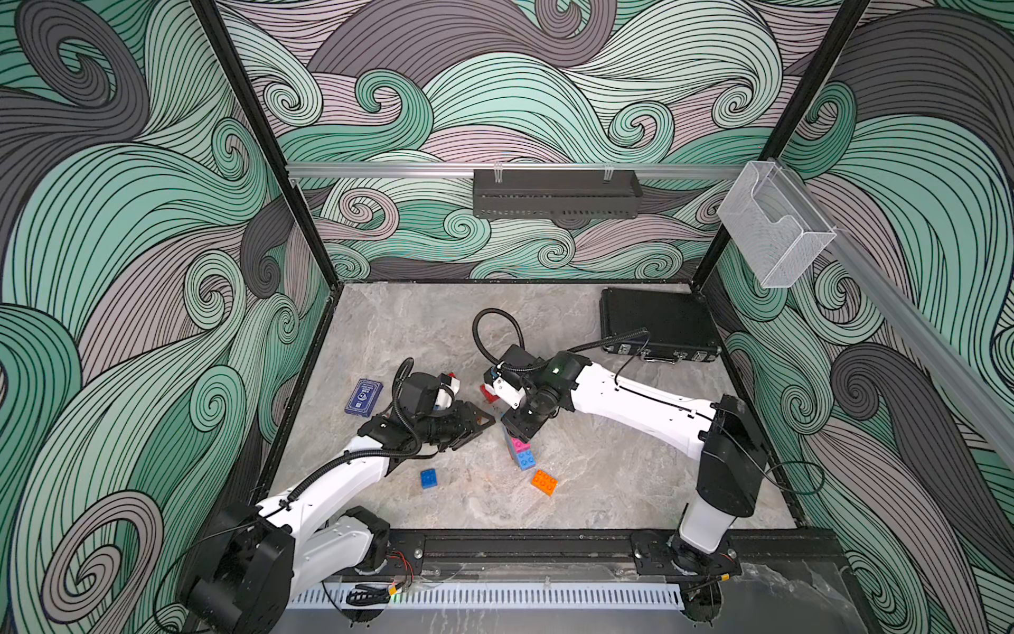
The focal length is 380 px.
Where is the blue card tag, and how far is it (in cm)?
(362, 401), 94.5 cm
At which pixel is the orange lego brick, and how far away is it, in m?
(541, 480), 0.833 m
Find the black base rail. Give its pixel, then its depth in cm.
(462, 550), 77.1 cm
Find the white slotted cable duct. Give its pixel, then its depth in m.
(615, 593), 0.715 m
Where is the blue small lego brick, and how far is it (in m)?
(429, 479), 0.835 m
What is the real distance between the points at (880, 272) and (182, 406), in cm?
126.3
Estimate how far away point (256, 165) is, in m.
0.903
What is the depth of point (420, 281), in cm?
124.6
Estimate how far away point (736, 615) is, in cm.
70.7
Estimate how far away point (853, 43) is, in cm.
74.2
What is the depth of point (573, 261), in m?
1.237
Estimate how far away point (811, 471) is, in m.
0.837
